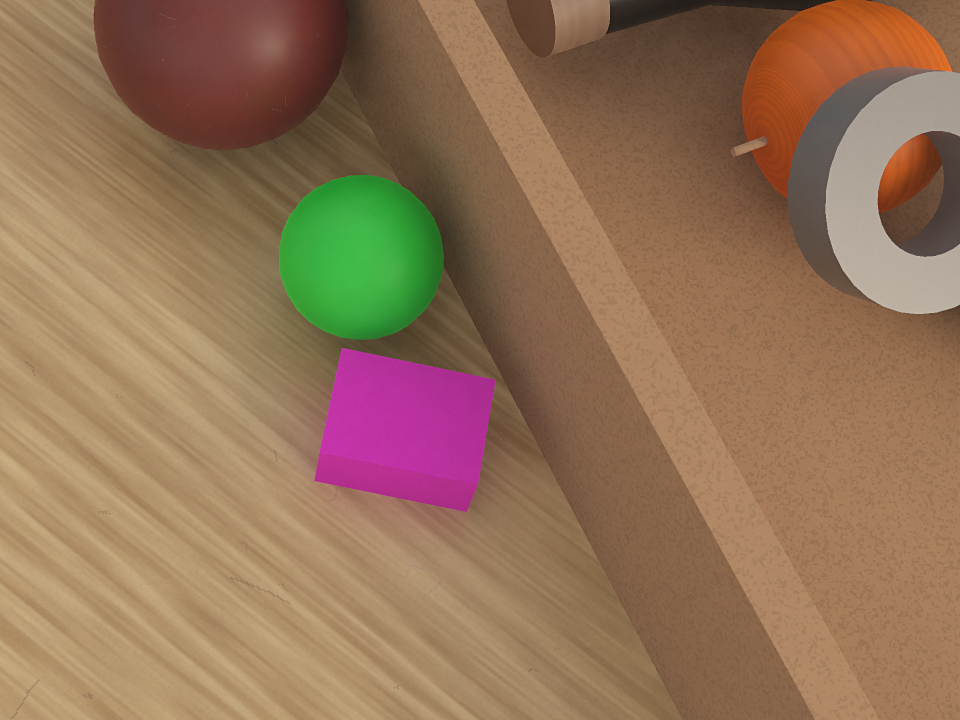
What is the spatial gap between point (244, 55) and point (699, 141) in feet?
0.47

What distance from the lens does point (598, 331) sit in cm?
42.7

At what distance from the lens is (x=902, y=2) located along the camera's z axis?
0.57m

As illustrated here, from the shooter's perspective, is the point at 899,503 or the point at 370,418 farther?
the point at 899,503

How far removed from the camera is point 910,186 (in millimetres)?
500

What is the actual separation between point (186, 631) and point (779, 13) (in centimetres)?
25.7

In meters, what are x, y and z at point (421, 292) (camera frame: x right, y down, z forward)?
(-0.015, -0.017, 0.474)

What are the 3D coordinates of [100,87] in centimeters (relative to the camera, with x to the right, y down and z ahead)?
(-10.6, -7.6, 52.0)

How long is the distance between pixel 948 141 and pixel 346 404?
0.17 metres

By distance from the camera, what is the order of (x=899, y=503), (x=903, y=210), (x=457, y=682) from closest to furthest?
1. (x=457, y=682)
2. (x=899, y=503)
3. (x=903, y=210)

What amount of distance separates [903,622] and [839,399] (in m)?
0.06

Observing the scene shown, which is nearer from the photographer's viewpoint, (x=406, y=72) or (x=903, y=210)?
(x=406, y=72)

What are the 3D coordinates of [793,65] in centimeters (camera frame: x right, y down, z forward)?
(8.3, -7.8, 49.3)

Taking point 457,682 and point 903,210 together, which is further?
point 903,210

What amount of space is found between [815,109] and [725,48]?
0.07 metres

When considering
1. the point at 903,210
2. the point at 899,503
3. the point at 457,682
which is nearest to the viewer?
the point at 457,682

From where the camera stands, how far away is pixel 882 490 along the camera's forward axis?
0.50 meters

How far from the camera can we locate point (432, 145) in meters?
0.48

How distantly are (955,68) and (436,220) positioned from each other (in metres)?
0.17

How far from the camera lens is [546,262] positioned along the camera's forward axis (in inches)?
17.36

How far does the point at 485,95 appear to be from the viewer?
1.469ft

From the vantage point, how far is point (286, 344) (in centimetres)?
49.5

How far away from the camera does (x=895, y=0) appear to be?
57.0cm
